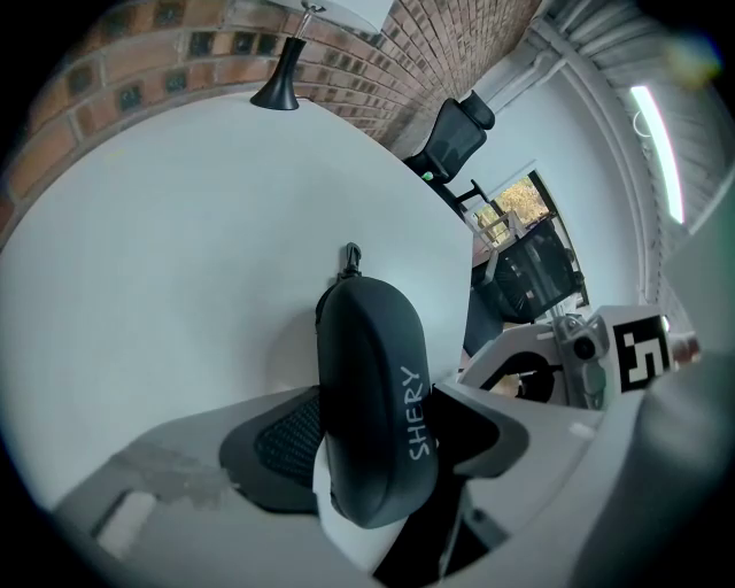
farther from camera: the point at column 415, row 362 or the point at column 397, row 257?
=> point at column 397, row 257
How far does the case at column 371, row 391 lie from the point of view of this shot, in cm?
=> 9.6
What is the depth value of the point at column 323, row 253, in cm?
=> 15.4
